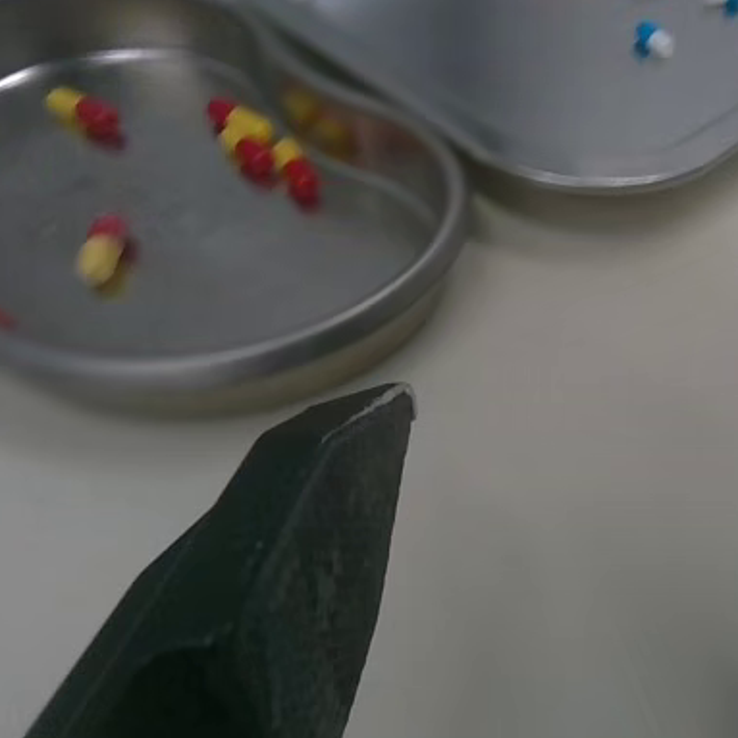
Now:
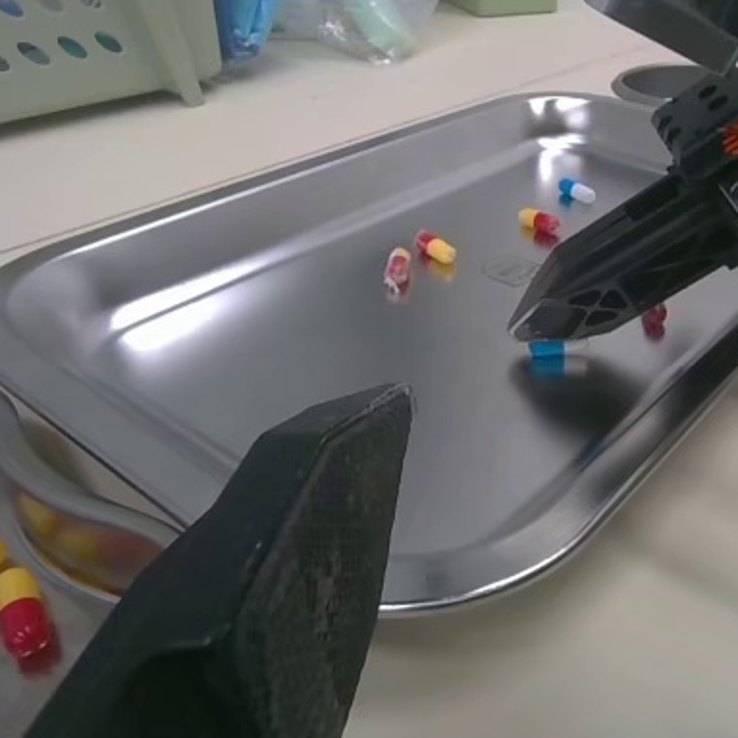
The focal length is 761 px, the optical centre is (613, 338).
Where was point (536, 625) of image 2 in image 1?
[652, 235]
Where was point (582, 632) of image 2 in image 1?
[685, 245]
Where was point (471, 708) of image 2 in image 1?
[605, 273]
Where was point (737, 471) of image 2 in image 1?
out of view
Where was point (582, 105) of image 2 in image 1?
out of view
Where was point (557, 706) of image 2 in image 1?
[665, 282]
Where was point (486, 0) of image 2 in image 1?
out of view
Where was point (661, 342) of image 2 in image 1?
out of view
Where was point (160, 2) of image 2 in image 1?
out of view
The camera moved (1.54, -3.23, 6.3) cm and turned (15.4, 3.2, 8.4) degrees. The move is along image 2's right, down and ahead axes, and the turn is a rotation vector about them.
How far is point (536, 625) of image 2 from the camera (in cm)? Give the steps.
Same point in image 1: (652, 235)
Lens distortion: small
With the camera's turn undone = (652, 235) rotated by (-15.4, -3.2, -8.4) degrees = (609, 439)
Shift in y = 439 − 625 = -186 px
Pixels from centre = 439 − 338 = 101 px
Depth = (focal length × move down − pixels from centre × move ahead) ÷ shift = (761 × (-3.23) − 101 × 6.3) ÷ (-186) = (-2458.03 − 636.3) ÷ (-186) = -3094.33 ÷ (-186) = 16.6 cm
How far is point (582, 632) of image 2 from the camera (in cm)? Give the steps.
Same point in image 1: (685, 245)
Lens distortion: small
With the camera's turn undone = (685, 245) rotated by (-15.4, -3.2, -8.4) degrees = (643, 444)
Shift in y = 444 − 632 = -188 px
Pixels from centre = 444 − 338 = 106 px
Depth = (focal length × move down − pixels from centre × move ahead) ÷ shift = (761 × (-3.23) − 106 × 6.3) ÷ (-188) = (-2458.03 − 667.8) ÷ (-188) = -3125.83 ÷ (-188) = 16.6 cm
